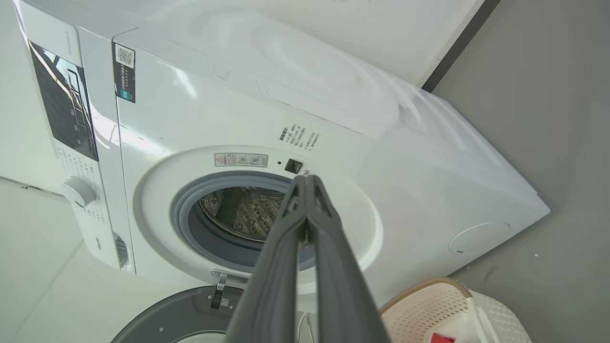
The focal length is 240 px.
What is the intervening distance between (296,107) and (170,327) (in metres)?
0.568

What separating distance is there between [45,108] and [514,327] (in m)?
0.803

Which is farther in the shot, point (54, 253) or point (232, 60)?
point (54, 253)

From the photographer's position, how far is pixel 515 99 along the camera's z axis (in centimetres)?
54.8

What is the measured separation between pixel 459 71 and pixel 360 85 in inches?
20.06

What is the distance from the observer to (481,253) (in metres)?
0.483

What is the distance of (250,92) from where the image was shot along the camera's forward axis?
0.902 feet

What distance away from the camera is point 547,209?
395 millimetres

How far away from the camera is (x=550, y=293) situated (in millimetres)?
378

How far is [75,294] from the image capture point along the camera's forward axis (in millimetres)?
1021

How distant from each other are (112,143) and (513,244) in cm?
73.8

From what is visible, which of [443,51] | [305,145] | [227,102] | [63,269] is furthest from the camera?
[63,269]

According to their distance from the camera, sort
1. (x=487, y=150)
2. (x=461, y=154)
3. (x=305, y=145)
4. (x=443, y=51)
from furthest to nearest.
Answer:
(x=443, y=51), (x=487, y=150), (x=461, y=154), (x=305, y=145)

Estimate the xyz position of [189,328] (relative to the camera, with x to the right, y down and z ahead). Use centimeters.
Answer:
(-25.8, 36.7, 52.4)

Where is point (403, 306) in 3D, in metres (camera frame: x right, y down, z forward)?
(0.230, 0.313, 0.522)

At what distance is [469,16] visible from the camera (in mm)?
690

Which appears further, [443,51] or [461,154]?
[443,51]

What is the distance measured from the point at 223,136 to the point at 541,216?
1.847 ft

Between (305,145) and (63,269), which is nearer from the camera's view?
(305,145)

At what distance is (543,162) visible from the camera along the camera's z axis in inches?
17.85

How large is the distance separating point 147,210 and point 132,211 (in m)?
0.026

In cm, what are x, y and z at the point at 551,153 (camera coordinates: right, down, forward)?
(49.5, -3.0, 44.4)

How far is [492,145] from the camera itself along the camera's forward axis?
0.573m
